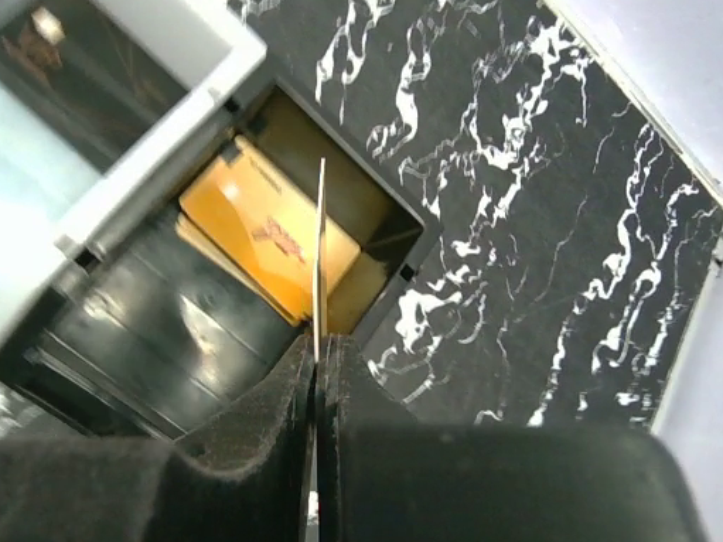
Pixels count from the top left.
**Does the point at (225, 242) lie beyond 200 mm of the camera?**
yes

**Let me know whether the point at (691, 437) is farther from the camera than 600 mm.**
no

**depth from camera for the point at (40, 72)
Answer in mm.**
269 mm

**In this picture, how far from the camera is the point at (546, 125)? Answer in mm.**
441 mm

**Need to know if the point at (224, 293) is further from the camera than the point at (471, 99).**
no

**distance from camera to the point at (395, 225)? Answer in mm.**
295 mm

